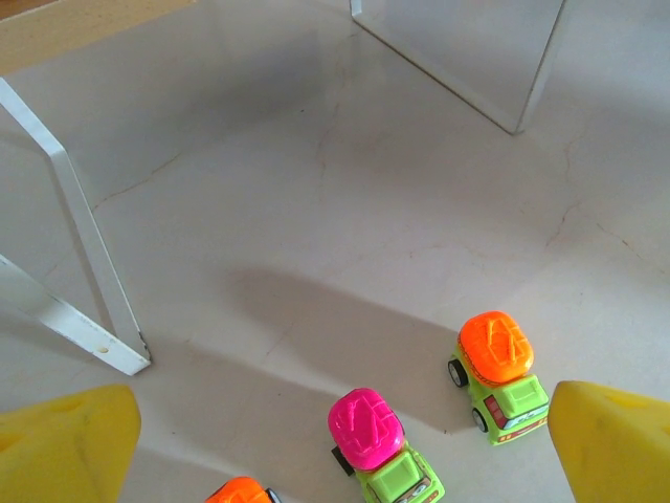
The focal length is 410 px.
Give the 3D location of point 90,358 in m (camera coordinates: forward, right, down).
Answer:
(0.220, -0.132, 0.058)

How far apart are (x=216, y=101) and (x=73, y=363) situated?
0.219m

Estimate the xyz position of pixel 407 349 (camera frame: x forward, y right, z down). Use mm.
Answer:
(210, 37, 50)

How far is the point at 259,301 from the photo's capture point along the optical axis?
23.2 centimetres

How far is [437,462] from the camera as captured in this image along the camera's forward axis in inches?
7.13

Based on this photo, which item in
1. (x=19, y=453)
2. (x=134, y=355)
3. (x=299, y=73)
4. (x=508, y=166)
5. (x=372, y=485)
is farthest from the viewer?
(x=299, y=73)

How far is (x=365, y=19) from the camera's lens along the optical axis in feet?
1.249

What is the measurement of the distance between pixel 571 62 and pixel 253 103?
0.256m

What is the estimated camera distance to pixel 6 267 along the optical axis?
13.3 cm

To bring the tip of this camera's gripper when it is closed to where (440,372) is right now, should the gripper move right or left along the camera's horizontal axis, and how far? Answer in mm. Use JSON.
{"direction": "right", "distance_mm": 50}

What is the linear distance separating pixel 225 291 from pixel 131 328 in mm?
54

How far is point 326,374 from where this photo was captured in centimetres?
20.6

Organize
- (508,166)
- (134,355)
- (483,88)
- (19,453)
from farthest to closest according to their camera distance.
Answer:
1. (483,88)
2. (508,166)
3. (134,355)
4. (19,453)

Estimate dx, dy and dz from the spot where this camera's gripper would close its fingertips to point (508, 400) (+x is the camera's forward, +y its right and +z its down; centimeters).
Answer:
(7.2, 6.8, 2.6)

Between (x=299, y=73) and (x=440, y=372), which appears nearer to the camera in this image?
(x=440, y=372)

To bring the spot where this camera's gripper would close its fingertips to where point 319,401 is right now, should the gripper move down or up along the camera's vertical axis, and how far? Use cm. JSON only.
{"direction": "down", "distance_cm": 3.8}

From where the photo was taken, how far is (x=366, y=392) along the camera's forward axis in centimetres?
16.9

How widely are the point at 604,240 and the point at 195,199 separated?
255 millimetres

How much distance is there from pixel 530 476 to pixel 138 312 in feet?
0.700

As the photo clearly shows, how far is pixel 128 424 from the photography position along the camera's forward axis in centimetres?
9.1

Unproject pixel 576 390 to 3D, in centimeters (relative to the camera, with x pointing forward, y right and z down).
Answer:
(8.5, 5.0, 2.9)

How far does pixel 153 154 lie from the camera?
30.5cm

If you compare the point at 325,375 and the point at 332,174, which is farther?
the point at 332,174

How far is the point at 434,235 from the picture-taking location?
9.71 inches

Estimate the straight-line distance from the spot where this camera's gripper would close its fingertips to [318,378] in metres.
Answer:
0.116

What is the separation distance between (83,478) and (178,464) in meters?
0.127
